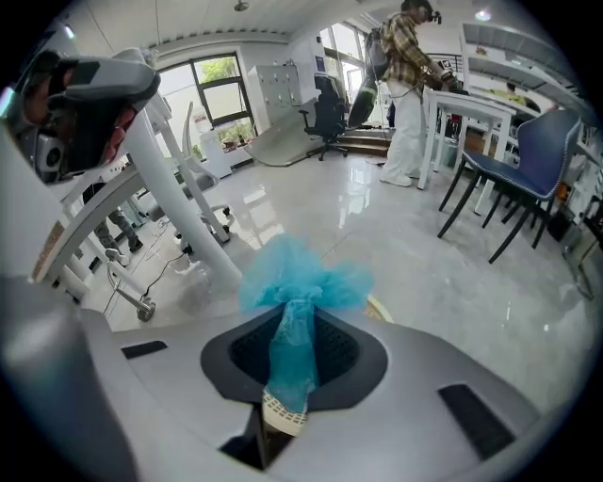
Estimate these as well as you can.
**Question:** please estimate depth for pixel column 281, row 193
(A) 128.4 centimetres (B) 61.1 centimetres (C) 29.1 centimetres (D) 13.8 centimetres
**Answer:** A

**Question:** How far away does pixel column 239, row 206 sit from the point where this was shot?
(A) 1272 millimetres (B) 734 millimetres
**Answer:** A

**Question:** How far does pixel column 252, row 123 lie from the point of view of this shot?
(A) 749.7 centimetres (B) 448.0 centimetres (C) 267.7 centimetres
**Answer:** C

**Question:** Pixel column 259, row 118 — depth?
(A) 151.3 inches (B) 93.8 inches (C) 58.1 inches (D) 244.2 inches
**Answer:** B

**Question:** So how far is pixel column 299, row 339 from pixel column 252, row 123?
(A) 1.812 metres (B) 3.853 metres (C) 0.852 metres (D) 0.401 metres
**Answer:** B

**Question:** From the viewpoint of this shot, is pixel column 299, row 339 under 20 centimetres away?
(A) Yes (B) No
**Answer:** A

